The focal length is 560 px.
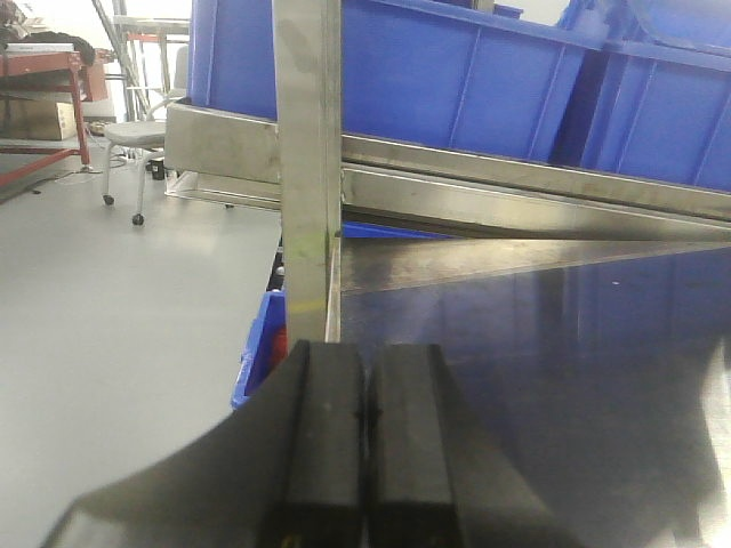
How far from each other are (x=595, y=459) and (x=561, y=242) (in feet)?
1.145

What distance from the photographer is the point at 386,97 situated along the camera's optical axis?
656 millimetres

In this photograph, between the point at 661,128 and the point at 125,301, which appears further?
the point at 125,301

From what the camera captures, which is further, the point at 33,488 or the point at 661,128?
the point at 33,488

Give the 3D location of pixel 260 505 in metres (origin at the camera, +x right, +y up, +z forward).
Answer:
(-0.010, -0.029, 0.064)

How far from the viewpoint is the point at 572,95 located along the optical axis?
2.398 ft

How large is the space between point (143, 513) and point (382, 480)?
0.102ft

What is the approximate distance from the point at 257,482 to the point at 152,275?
2.182 meters

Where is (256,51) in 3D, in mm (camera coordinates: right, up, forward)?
(-104, 219, 630)

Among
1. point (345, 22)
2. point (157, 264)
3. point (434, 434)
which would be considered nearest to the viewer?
point (434, 434)

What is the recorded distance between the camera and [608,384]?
0.342 metres

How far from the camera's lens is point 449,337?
1.283 ft

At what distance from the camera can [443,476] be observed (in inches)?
2.95

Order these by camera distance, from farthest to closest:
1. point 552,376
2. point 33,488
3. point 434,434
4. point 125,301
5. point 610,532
point 125,301 > point 33,488 > point 552,376 > point 610,532 > point 434,434

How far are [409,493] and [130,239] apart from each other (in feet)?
8.495

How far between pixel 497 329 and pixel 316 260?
0.260 m

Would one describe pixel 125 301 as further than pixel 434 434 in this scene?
Yes

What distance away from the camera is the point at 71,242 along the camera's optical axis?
241.8cm

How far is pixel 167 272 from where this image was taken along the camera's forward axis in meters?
2.149

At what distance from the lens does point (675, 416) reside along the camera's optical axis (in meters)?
0.334

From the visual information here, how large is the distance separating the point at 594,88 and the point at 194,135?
0.475m

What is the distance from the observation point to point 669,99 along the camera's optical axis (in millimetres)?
645

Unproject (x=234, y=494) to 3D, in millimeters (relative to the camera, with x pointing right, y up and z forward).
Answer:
(-14, -29, 66)
